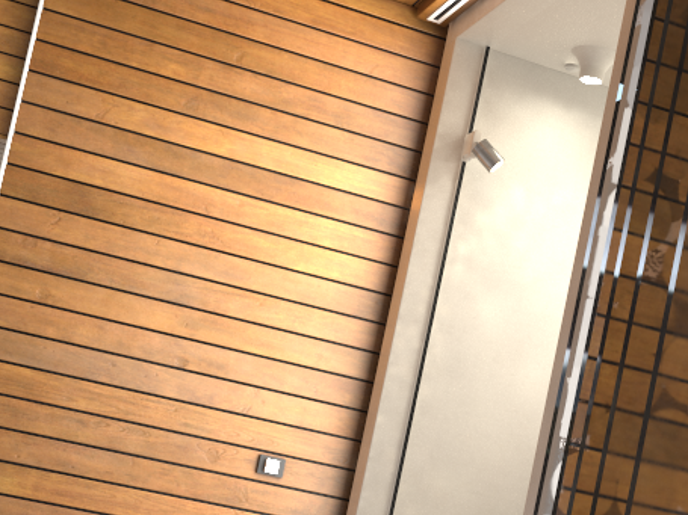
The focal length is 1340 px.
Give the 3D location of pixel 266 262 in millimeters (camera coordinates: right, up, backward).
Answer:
(-336, -23, -5896)

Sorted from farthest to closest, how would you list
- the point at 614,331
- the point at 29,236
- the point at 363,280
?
1. the point at 363,280
2. the point at 29,236
3. the point at 614,331

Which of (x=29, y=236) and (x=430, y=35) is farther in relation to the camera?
(x=430, y=35)

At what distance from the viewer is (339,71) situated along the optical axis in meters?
6.09

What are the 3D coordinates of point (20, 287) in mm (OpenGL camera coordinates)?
(-1337, -129, -5595)

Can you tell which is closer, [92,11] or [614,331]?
[614,331]

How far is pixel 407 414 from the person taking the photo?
5805 mm

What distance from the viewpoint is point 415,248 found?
5.90 meters

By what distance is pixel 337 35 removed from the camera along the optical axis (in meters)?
6.12

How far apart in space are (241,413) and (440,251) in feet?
3.70

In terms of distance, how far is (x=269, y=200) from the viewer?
593 centimetres

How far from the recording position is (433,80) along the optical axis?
6.21 m

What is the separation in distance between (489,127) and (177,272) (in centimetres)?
153

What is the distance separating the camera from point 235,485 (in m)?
5.74

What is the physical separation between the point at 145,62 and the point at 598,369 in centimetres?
458

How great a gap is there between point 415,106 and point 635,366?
15.7ft

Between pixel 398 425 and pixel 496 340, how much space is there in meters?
0.60

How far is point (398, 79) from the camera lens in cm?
616

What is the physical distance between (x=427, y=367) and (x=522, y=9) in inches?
61.1

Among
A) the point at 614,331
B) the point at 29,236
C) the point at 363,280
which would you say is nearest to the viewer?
the point at 614,331

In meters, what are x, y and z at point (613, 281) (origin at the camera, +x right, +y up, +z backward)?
(0.31, -0.03, -1.54)

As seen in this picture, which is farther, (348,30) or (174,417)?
(348,30)

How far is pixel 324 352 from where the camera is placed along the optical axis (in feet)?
19.4
